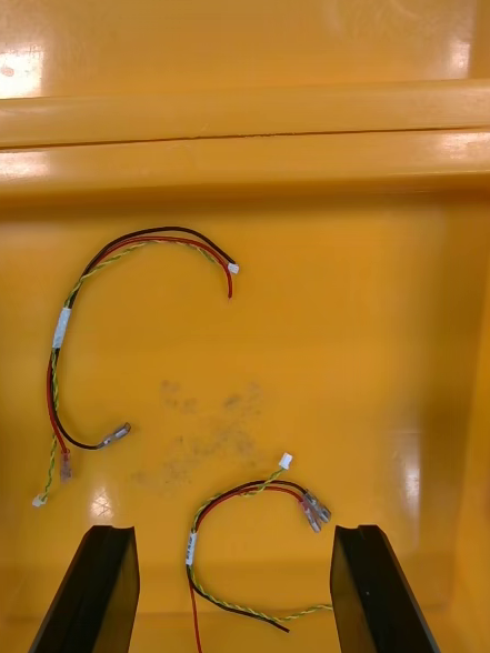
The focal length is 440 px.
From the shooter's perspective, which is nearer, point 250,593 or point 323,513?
point 323,513

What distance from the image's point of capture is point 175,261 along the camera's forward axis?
22.6cm

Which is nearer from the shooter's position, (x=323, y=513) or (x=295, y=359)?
(x=295, y=359)

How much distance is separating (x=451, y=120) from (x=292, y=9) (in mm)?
99

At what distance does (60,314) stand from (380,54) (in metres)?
0.20

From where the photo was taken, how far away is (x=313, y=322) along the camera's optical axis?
0.24 metres

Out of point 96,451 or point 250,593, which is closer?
point 96,451

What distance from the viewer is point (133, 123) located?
148 millimetres

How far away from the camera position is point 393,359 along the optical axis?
24.4 centimetres

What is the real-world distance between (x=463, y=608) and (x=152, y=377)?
25.0cm

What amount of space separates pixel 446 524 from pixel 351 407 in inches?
4.20

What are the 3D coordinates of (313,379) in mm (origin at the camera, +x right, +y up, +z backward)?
(38, -30, -246)

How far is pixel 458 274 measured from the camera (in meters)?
0.23

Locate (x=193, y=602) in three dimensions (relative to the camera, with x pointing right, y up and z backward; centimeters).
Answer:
(-3.4, -18.2, -28.6)

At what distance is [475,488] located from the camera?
25.9 cm

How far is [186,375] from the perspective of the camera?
24.3 cm

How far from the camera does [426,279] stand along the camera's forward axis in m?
0.23

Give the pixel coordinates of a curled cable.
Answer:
[191, 548]
